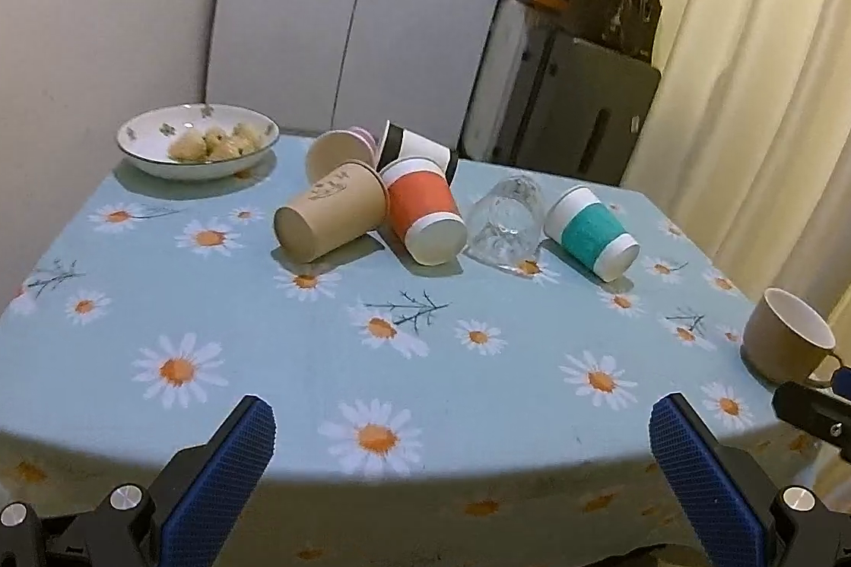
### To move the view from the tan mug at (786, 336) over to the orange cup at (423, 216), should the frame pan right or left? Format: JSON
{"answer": "left"}

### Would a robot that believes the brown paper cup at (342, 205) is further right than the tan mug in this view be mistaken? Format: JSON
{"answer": "yes"}

